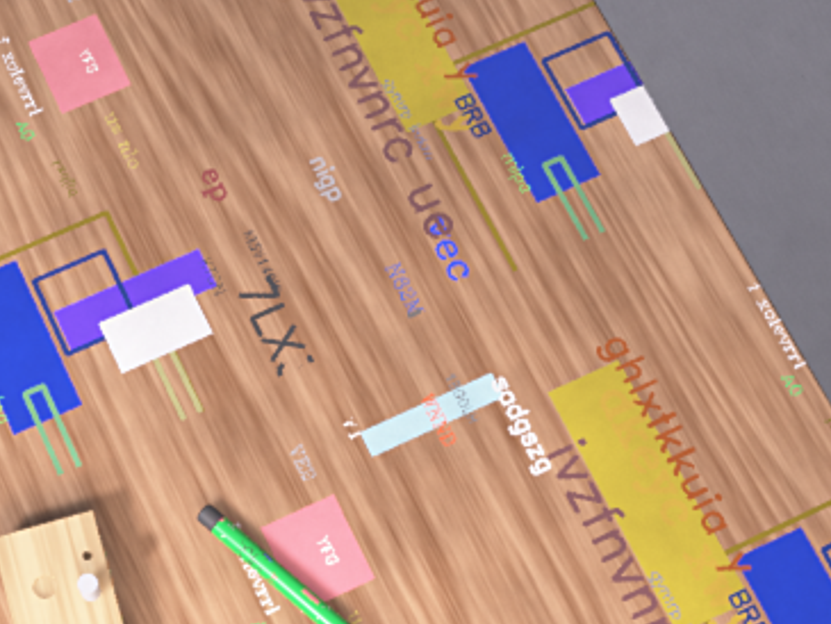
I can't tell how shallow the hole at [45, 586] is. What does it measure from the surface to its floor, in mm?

3 mm

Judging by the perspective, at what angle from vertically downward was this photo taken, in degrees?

20°

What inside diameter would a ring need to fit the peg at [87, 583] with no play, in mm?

10 mm

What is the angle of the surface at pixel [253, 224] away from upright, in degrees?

90°

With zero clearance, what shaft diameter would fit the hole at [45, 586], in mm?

12 mm

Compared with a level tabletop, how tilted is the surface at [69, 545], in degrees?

1°

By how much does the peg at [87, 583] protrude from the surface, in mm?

19 mm

